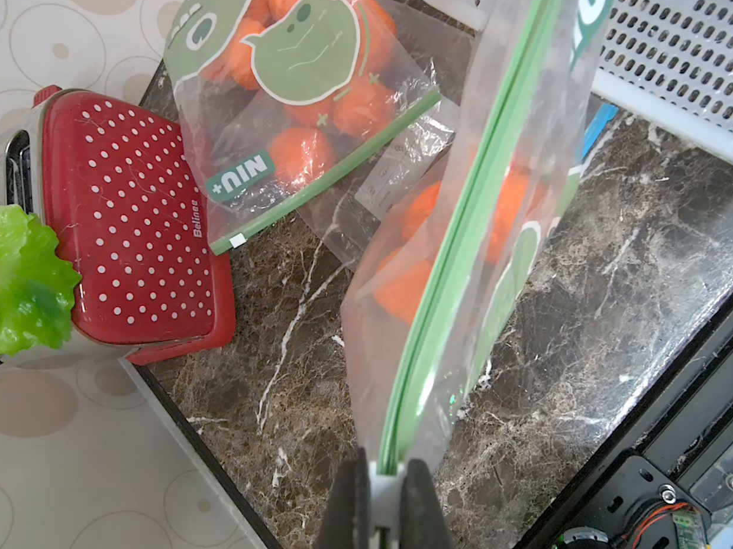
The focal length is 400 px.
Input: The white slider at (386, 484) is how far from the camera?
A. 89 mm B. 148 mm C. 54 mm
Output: A.
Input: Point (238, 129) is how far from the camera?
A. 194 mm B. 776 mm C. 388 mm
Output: C.
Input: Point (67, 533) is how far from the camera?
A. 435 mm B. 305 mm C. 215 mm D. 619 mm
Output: A.
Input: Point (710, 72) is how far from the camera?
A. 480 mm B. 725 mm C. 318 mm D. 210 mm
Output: C.
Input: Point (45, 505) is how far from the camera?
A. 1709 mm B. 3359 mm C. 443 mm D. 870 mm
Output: C.
